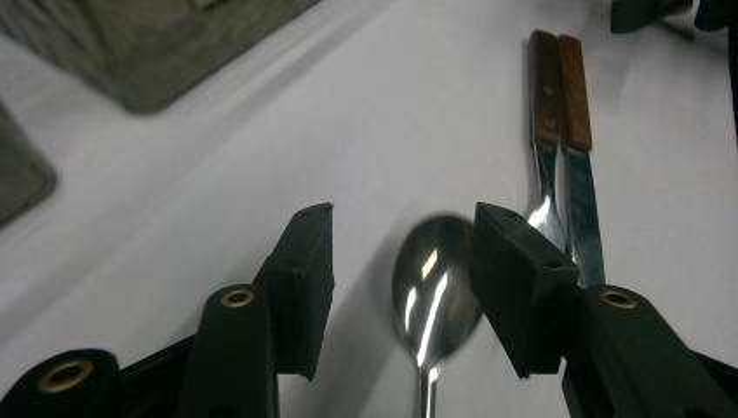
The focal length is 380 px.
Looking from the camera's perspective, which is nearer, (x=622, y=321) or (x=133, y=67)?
(x=622, y=321)

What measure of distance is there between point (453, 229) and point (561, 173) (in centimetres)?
8.2

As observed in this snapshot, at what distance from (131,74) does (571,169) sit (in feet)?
0.64

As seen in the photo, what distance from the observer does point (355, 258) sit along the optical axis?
14.3 cm

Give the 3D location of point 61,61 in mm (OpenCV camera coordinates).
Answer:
(-125, -60, 153)

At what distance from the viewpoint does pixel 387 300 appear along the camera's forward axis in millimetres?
137

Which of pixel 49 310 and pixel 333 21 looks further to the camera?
pixel 333 21

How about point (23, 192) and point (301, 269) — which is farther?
point (23, 192)

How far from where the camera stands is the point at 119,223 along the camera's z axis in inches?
5.17

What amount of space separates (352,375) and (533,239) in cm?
7.5

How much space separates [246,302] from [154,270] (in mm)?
79

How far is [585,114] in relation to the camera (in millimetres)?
203

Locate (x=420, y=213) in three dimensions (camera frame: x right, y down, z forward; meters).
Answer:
(0.022, 0.002, 0.160)

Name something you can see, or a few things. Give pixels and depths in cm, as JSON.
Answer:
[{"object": "shiny steel spoon", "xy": [434, 291], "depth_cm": 12.1}]

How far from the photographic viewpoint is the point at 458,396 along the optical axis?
124mm

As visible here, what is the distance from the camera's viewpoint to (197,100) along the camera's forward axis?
16.7cm

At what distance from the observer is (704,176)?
0.21m

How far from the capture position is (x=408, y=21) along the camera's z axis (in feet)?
0.77
